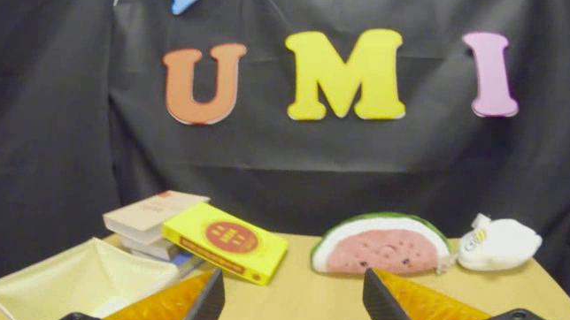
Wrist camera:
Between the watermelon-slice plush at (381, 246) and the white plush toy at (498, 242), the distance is 10 in.
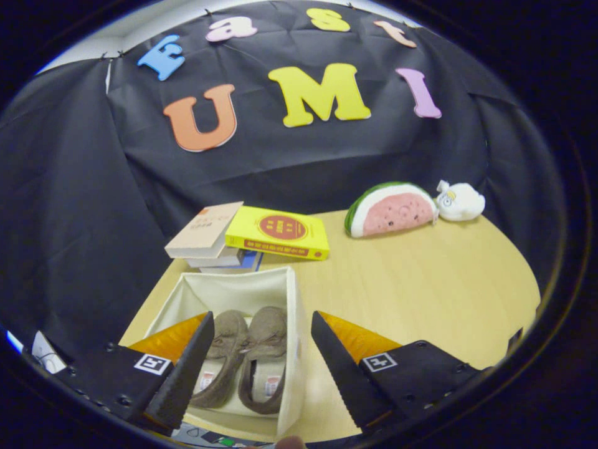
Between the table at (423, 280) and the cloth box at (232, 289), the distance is 16 in.
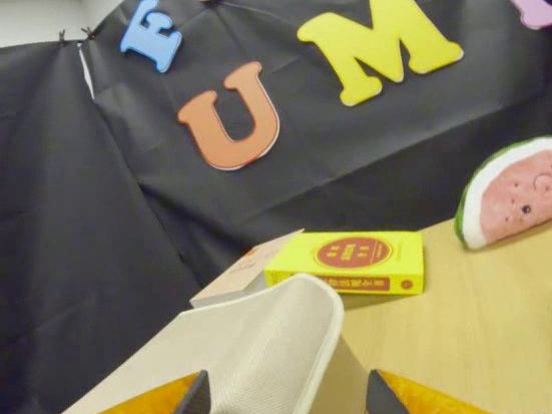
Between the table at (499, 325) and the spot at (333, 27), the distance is 33 in.
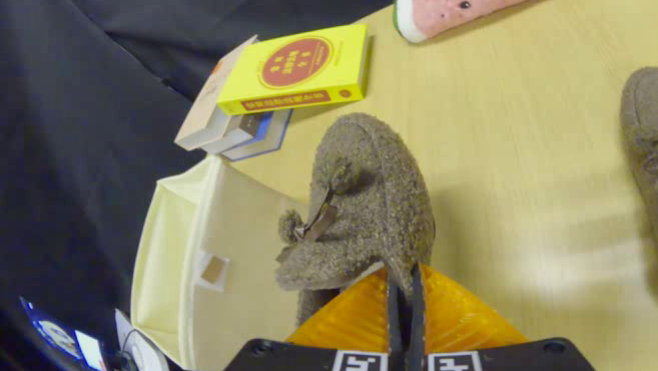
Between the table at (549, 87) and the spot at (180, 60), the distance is 42 in.
